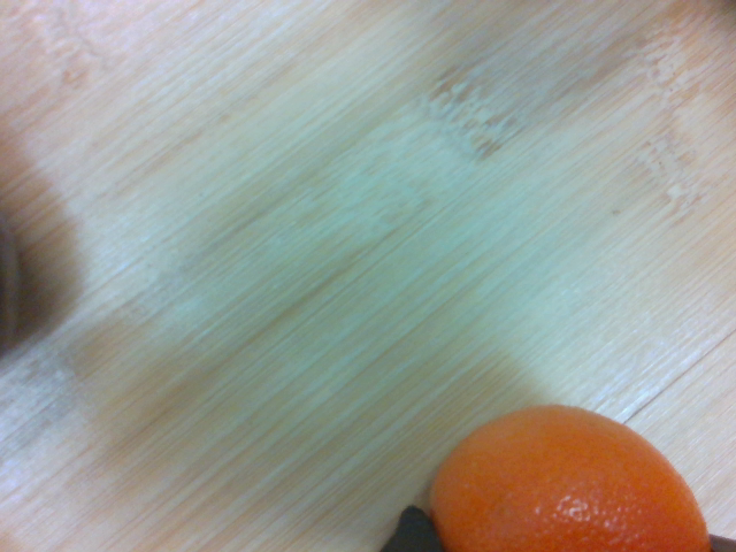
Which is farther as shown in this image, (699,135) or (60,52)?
(699,135)

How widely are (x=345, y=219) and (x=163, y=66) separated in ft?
0.14

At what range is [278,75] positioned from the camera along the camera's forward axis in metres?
0.13

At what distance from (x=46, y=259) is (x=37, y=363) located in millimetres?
19

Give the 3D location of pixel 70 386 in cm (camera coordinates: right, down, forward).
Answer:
(-5.4, 2.1, 12.6)

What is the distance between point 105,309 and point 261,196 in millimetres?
35

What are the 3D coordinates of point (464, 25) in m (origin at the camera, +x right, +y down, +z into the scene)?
(0.019, -0.048, 0.140)

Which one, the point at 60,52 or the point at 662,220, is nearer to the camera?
the point at 60,52

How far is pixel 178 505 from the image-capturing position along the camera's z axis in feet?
0.43

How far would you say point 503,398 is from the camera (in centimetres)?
14.4

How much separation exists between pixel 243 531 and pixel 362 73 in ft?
0.30

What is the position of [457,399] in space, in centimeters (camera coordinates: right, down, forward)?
(1.8, 2.7, 14.2)

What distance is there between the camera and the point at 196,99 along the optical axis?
0.13 m

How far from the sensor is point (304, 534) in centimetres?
13.7

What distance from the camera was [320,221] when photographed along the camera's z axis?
135mm

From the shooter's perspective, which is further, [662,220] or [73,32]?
[662,220]

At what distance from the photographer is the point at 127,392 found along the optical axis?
0.422ft

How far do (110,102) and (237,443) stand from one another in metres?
0.07

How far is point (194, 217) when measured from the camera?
0.13 meters

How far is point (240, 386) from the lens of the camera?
133mm

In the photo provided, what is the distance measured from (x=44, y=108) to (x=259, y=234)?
0.04m
